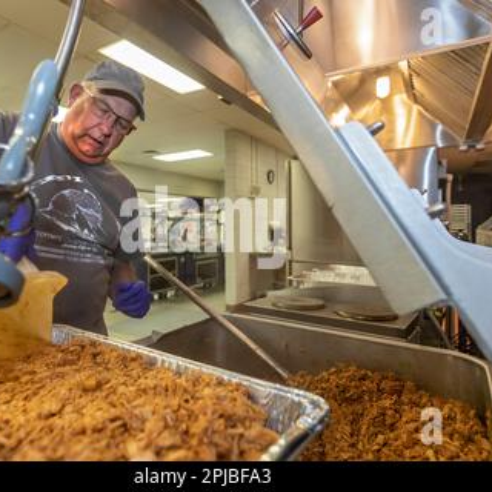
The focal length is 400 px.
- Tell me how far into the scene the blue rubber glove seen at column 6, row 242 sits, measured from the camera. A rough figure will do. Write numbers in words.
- Twenty-eight inches.
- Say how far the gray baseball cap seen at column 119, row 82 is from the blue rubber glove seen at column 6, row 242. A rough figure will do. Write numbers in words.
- Twenty-five inches.
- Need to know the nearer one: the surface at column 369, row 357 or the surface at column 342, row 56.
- The surface at column 369, row 357.
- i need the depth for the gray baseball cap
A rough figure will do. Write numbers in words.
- Forty-four inches.
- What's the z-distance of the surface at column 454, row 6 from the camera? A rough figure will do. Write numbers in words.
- Forty-one inches.
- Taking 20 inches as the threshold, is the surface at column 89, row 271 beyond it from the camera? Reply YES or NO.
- YES.
